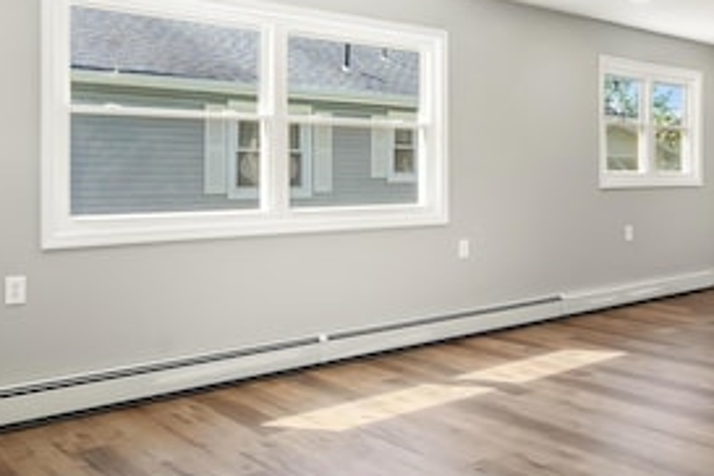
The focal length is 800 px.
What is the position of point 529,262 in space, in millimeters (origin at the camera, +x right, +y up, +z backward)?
(1331, -190, -6009)

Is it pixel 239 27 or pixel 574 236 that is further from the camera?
pixel 574 236

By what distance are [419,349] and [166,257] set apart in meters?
1.76

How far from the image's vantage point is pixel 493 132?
5719 millimetres

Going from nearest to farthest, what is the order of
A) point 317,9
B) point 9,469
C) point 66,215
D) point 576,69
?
point 9,469 < point 66,215 < point 317,9 < point 576,69

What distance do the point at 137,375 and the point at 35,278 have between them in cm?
66

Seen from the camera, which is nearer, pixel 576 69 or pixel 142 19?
pixel 142 19

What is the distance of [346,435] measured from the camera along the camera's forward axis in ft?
11.8

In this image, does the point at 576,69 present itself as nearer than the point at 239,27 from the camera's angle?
No

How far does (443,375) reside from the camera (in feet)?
15.1

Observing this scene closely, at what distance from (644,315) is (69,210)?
4337 mm

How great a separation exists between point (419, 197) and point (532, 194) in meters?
1.04

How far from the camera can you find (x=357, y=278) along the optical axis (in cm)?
511

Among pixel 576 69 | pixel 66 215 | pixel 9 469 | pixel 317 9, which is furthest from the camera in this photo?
pixel 576 69

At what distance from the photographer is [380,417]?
3.86 metres

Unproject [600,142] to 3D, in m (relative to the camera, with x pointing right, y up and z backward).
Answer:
(2.03, 0.79, -6.44)

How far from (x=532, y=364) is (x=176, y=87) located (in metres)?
2.56

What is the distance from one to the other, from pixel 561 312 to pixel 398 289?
1.59 metres

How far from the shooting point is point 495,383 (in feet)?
14.4

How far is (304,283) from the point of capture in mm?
4883

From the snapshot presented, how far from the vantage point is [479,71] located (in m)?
5.64

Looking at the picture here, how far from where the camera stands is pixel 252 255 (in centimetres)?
468

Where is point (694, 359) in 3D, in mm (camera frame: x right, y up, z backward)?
(2105, -761, -4751)
